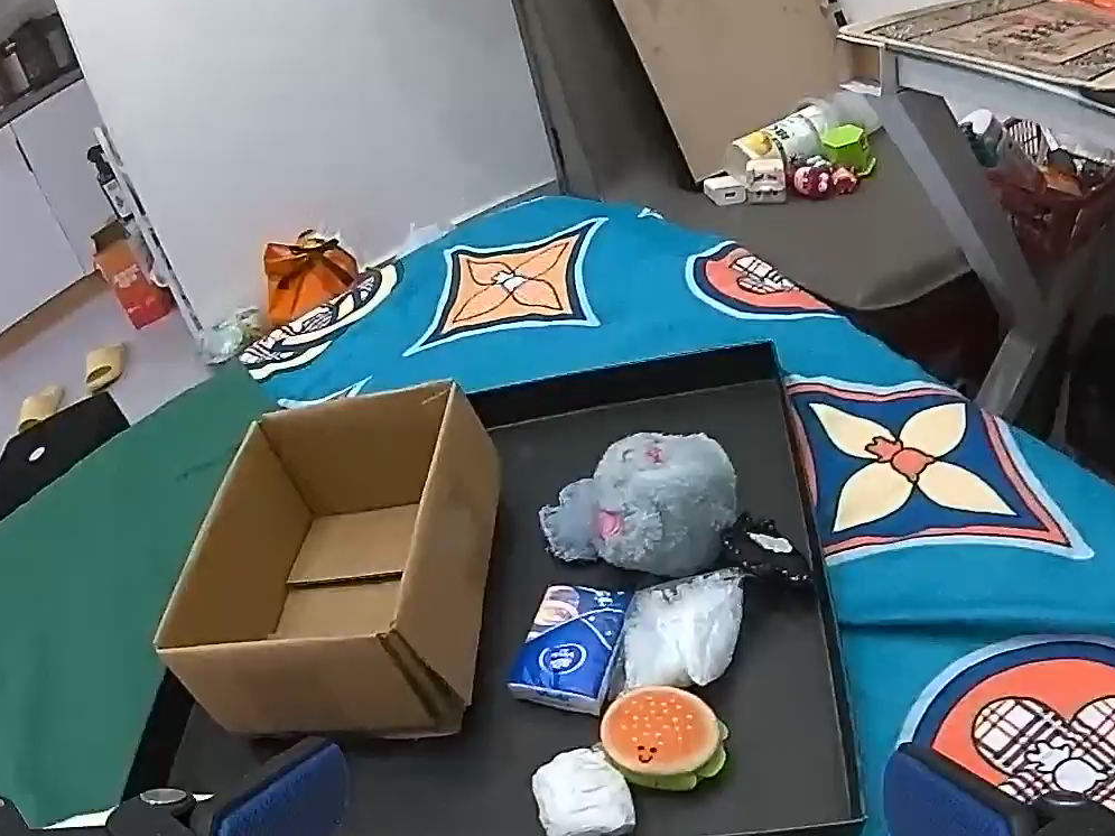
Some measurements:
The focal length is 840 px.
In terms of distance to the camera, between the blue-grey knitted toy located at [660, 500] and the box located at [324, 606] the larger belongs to the box.
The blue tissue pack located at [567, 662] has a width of 0.049 m.
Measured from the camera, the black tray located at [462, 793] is 0.410 m away.
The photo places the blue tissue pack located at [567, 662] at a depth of 0.428 m.
